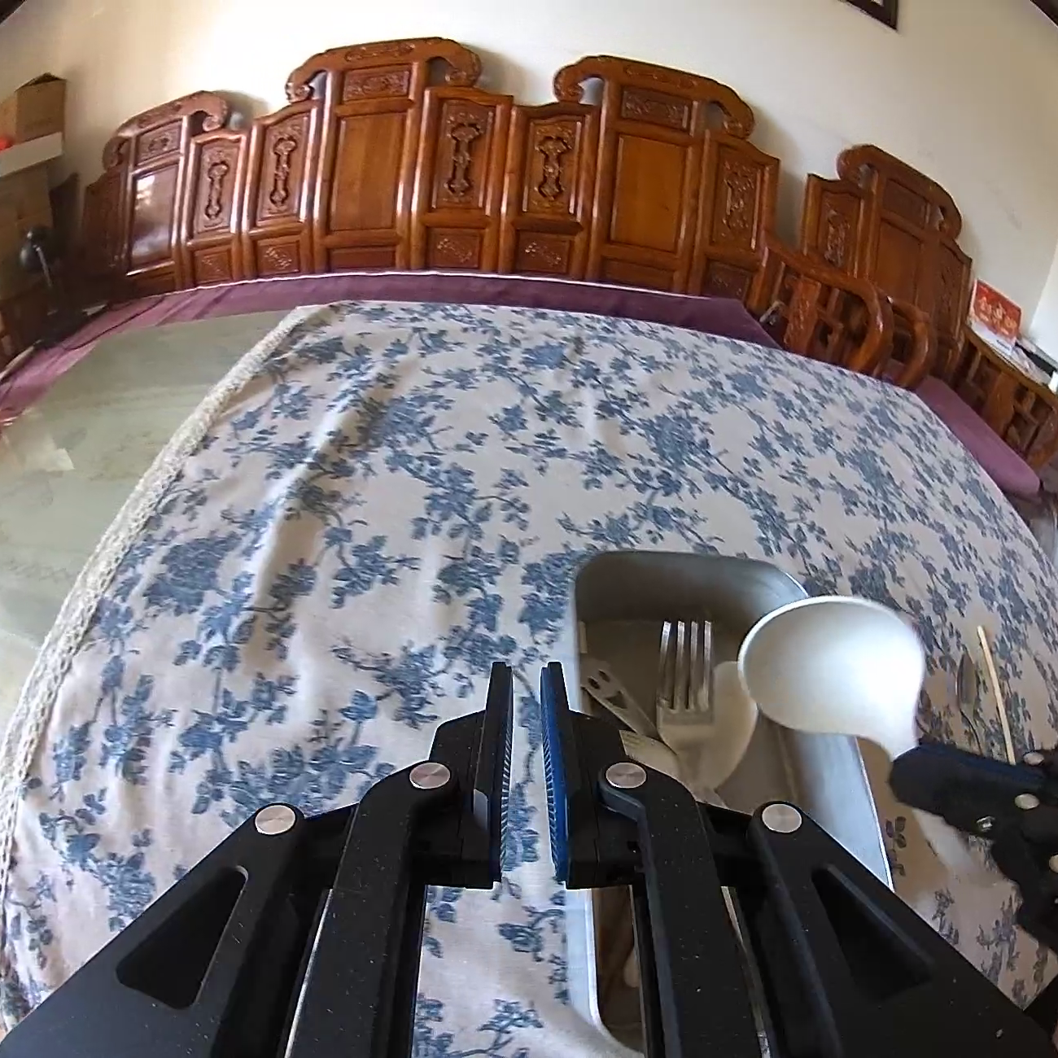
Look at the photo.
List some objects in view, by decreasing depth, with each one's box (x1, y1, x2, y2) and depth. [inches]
1. carved wooden armchair: [747, 240, 892, 376]; 33.8 in
2. metal tray: [566, 552, 892, 1049]; 10.1 in
3. silver fork: [656, 620, 714, 757]; 8.5 in
4. white spoon: [694, 661, 758, 789]; 8.2 in

